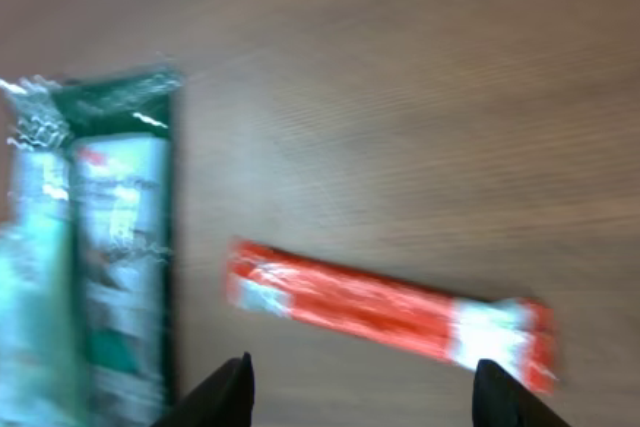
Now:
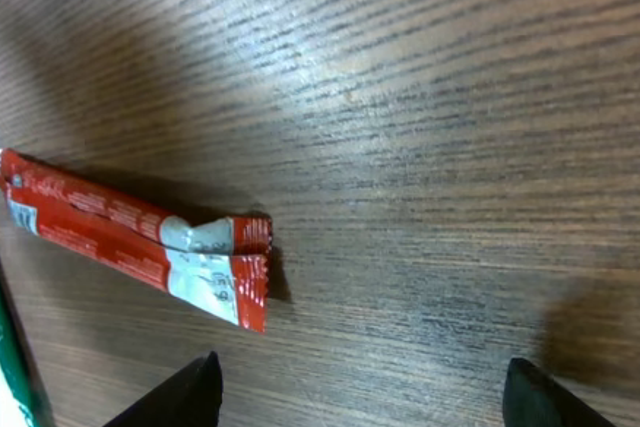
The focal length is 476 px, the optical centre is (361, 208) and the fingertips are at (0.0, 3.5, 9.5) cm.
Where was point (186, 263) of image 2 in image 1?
[479, 337]
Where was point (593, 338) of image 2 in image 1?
out of view
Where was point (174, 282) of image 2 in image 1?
[462, 352]
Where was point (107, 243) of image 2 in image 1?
[379, 323]
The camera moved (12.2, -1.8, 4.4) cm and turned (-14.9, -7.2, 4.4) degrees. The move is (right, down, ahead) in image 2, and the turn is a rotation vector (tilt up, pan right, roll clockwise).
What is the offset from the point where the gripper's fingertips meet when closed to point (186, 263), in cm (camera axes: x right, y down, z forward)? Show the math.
In image 1: (479, 337)
Lens distortion: small
With the camera's turn undone = (479, 337) rotated by (14.9, 7.2, -4.4) degrees = (545, 201)
Disparity in x = 545 - 186 = 359 px
Pixels from centre = 545 - 361 = 184 px
Depth = (focal length × move right - pixels from centre × move ahead) / disparity = (476 × 12.2 - 184 × 4.4) / 359 = (5807.2 - 809.6) / 359 = 4997.6 / 359 = 13.9 cm
Right of the camera = (x - centre x) × depth / focal length = (186 - 361) × 13.9 / 476 = -5.1 cm
Down from the camera = (y - centre y) × depth / focal length = (263 - 208) × 13.9 / 476 = 1.6 cm
Offset = (right, down, depth) - fingertips = (-5.1, 1.6, 13.9) - (0.0, 3.5, 9.5) = (-5.1, -1.9, 4.4) cm
Would closing now pinch that exact spot? no
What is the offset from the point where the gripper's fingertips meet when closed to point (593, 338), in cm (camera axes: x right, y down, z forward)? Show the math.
In image 1: out of view, so can't triangulate
Estimated depth ≈ 9.3 cm
Right of the camera = (x - centre x) × depth / focal length = (593 - 361) × 9.3 / 476 = 4.5 cm
Down from the camera = (y - centre y) × depth / focal length = (338 - 208) × 9.3 / 476 = 2.5 cm
Offset = (right, down, depth) - fingertips = (4.5, 2.5, 9.3) - (0.0, 3.5, 9.5) = (4.5, -1.0, -0.2) cm
Would closing now pinch that exact spot? maybe
